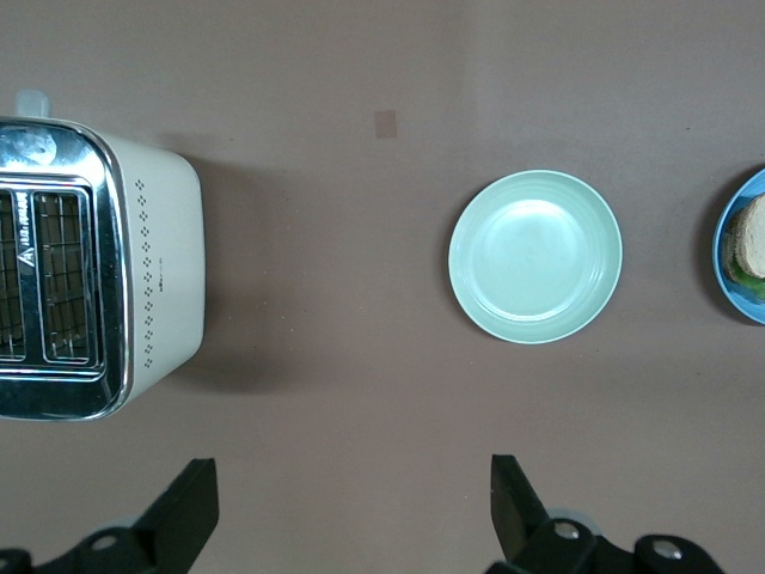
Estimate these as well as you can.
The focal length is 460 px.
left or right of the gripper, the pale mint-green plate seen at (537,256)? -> Easy: right.
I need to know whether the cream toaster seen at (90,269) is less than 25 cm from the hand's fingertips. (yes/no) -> No.
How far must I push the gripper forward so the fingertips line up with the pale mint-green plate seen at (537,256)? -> Something like 15.2 in.
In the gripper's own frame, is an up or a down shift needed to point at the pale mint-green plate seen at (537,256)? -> Move the gripper up.
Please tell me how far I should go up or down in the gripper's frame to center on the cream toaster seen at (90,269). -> Move 2.4 in up.
